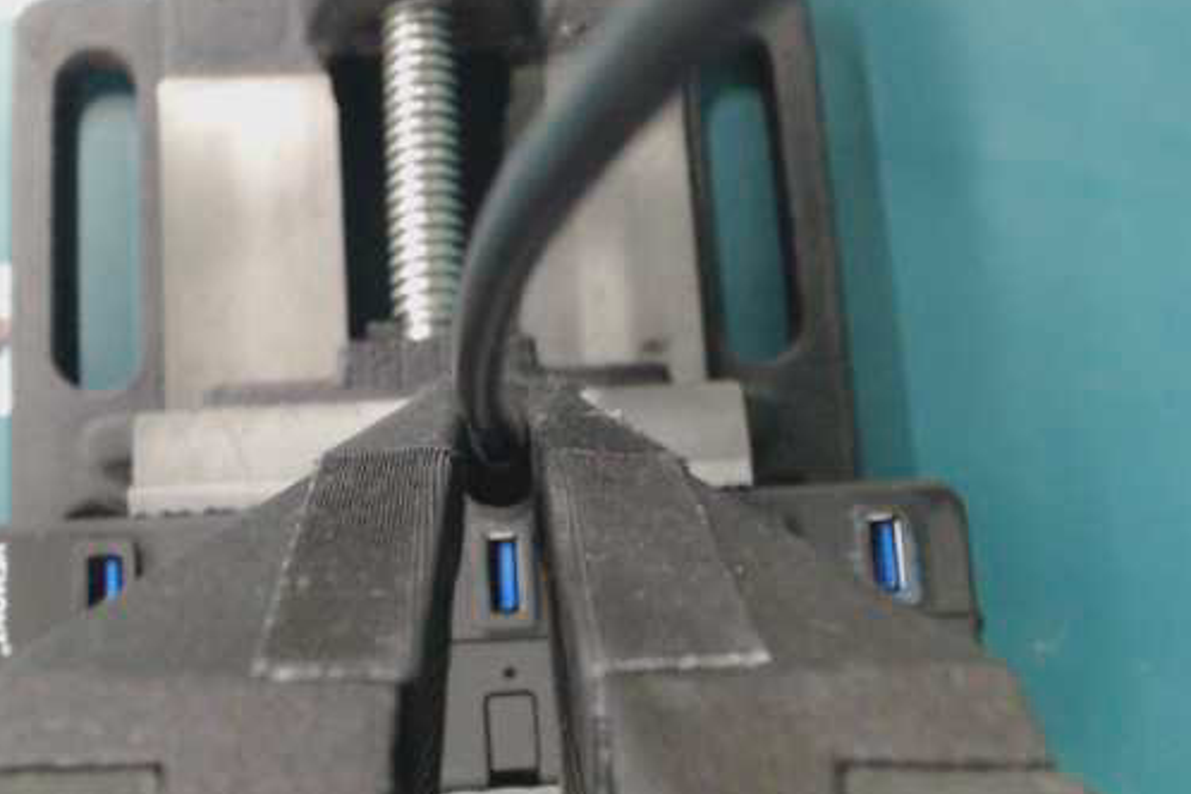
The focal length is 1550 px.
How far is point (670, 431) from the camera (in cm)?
25.4
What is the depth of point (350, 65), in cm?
30.0
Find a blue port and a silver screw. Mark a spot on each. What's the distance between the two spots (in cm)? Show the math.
Blue port: at (501, 548), depth ≈ 24.9 cm
Silver screw: at (426, 223), depth ≈ 27.1 cm
Gap across the image ≈ 5.7 cm
Depth gap = 27.1 - 24.9 = 2.2 cm
Straight-line distance = √(gap across the image² + depth gap²) = √(5.7² + 2.2²) = 6.1 cm
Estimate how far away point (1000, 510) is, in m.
0.311
